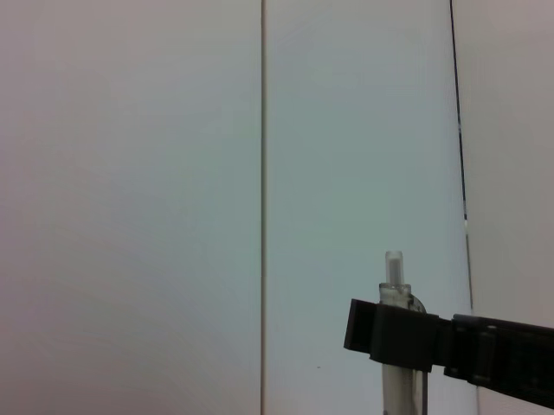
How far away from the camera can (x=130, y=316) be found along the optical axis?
1.350 ft

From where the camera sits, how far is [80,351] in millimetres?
385

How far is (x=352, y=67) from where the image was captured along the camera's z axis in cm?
62.1

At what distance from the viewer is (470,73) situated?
760 mm

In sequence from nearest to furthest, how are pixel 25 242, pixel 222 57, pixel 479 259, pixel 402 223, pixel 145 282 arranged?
pixel 25 242, pixel 145 282, pixel 222 57, pixel 402 223, pixel 479 259

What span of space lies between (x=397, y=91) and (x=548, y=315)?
35.0 centimetres

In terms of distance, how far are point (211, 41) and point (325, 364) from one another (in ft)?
1.11

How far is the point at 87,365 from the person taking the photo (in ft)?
1.27

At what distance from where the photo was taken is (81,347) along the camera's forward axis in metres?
0.39

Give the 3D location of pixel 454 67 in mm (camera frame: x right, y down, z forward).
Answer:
(268, -208, 775)

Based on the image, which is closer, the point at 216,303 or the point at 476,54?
the point at 216,303

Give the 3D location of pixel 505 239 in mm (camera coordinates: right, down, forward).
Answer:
(320, 42, 725)

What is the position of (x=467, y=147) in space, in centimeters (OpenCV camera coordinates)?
(28.2, -8.9, 76.3)

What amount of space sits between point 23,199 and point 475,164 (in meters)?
0.60

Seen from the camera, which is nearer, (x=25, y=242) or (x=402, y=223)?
(x=25, y=242)

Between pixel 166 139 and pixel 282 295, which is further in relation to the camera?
pixel 282 295

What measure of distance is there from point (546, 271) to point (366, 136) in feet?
0.99

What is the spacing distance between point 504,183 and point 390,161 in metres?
0.19

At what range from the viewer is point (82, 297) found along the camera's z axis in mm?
390

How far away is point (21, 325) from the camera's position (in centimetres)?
36.2

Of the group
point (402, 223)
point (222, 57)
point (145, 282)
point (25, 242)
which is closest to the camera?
point (25, 242)

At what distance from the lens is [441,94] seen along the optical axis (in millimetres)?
745

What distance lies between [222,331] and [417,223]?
32.7cm
